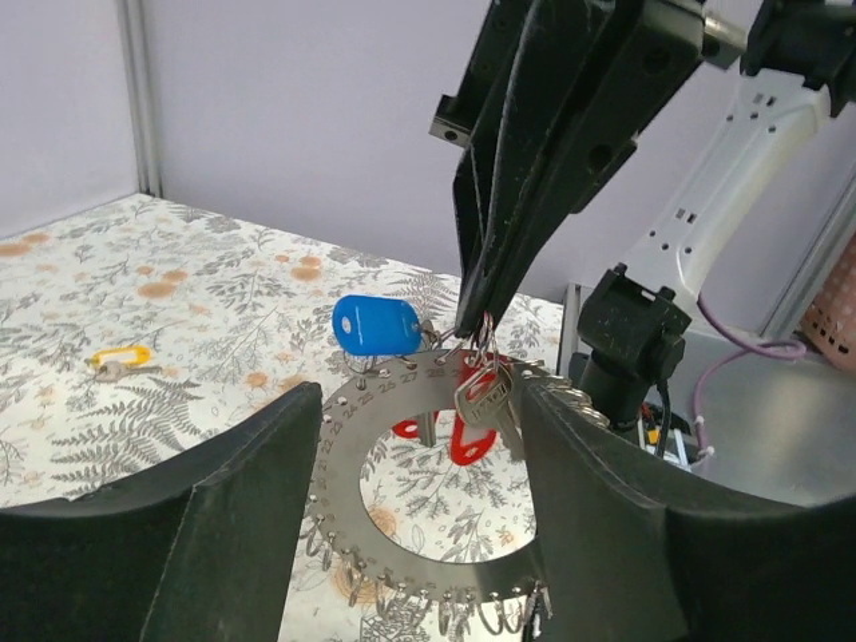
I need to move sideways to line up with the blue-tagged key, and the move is 1.7 centimetres left.
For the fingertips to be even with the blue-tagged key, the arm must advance 4.0 centimetres.
